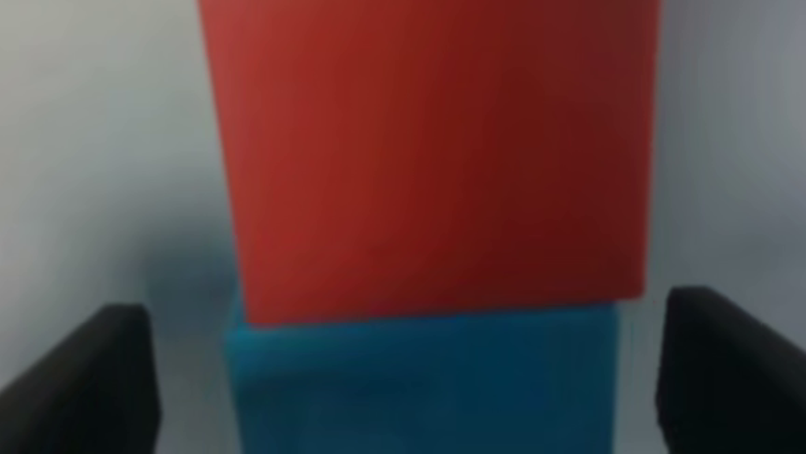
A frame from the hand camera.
Compute the depth of the loose cyan-blue cube at 417,378 in camera coordinates. Approx. 8.7 centimetres.
